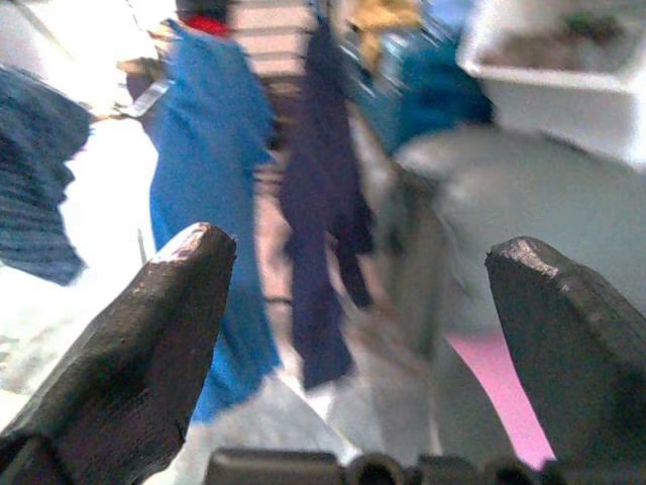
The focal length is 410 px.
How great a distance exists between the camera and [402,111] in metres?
0.868

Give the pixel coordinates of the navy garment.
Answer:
(318, 221)

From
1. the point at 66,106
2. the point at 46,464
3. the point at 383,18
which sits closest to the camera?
the point at 46,464

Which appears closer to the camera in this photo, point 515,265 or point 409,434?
point 515,265

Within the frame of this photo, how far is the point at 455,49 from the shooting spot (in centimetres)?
83.7

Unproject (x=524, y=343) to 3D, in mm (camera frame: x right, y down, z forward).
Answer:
(42, 23, 88)

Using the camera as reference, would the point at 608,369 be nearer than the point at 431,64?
Yes

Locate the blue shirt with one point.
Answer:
(207, 203)

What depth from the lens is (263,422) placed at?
3.073ft

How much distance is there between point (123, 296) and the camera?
0.070m

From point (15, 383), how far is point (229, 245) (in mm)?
1280

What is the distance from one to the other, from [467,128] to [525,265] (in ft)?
2.598

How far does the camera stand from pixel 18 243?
21.20 inches

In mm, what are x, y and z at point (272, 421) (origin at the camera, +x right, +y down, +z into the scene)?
(-125, 424, 939)

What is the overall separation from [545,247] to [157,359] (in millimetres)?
81

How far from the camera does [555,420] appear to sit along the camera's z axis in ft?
0.250

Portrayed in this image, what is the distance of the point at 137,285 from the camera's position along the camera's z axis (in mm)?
69

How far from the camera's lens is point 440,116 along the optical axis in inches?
33.73
